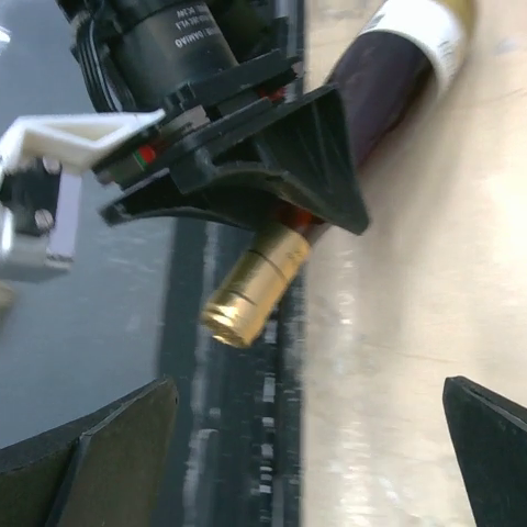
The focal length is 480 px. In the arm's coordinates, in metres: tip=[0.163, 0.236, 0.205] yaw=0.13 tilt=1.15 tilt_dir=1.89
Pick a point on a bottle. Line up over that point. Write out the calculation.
Bottle: pixel (406, 52)
Going straight down, the gripper lands at: (430, 423)
Error right in the image ~ 0.022 m (measured parallel to the ground, though from here the point appears left of the landing spot)
Error up in the image ~ 0.242 m
Image right, in the arm's axes = (cos(yaw), sin(yaw)) = (cos(0.13), sin(0.13)) = (0.992, 0.130)
Image up, in the arm's axes = (-sin(yaw), cos(yaw)) = (-0.130, 0.992)
Move = error right * image right + error up * image up = 0.022 * (0.992, 0.130) + 0.242 * (-0.130, 0.992) = (-0.010, 0.243) m
New position = tip + move = (0.163, 0.236) + (-0.010, 0.243) = (0.153, 0.479) m
Distance to move = sqrt((-0.010)**2 + 0.243**2) = 0.243 m
Lined up already (within 0.02 m)? 0.243 >= 0.02, so no
